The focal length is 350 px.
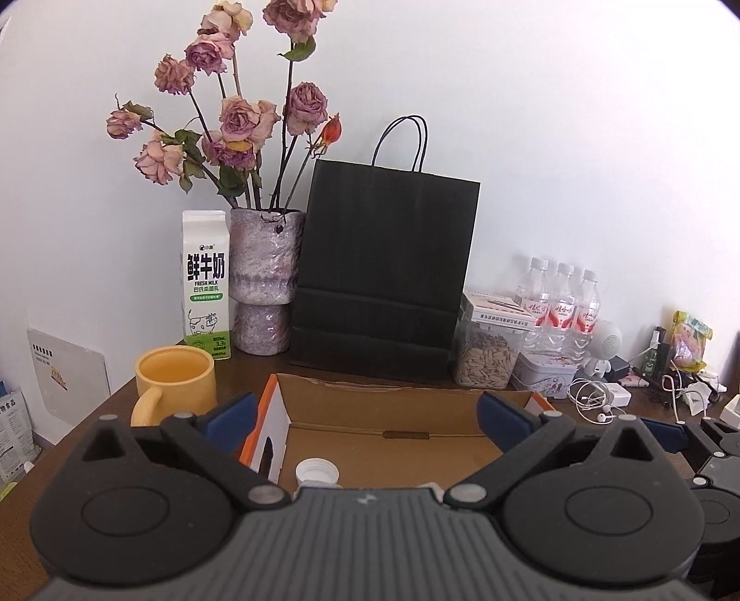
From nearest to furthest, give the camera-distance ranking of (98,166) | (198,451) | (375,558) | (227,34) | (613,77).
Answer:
(375,558) → (198,451) → (227,34) → (613,77) → (98,166)

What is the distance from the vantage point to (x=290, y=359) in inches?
22.07

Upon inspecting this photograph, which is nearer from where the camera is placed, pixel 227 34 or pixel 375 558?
pixel 375 558

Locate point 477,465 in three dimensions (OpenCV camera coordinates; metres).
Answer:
(0.129, 0.183, 0.361)

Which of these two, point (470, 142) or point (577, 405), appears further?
point (470, 142)

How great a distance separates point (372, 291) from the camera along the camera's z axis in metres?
0.527

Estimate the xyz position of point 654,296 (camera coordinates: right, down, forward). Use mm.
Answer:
(682, -30, 613)

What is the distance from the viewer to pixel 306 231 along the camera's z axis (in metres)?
0.509

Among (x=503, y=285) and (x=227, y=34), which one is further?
(x=503, y=285)

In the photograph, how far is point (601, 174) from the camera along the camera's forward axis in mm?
553

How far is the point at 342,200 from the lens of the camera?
500mm

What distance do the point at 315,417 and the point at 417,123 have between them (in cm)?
48.6

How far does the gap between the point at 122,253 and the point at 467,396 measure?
29.77 inches

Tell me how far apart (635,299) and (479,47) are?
63.7 centimetres

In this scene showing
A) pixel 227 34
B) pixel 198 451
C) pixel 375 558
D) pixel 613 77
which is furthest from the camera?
pixel 613 77

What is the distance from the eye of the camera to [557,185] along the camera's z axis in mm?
567

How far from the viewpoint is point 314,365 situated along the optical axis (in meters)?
0.562

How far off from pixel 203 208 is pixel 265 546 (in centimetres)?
68.2

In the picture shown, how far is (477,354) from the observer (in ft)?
1.762

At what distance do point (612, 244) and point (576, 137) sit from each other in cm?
23.5

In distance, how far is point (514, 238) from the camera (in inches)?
23.66

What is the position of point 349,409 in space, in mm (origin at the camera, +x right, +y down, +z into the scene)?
(-22, 118, 393)

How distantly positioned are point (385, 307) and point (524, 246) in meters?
0.303
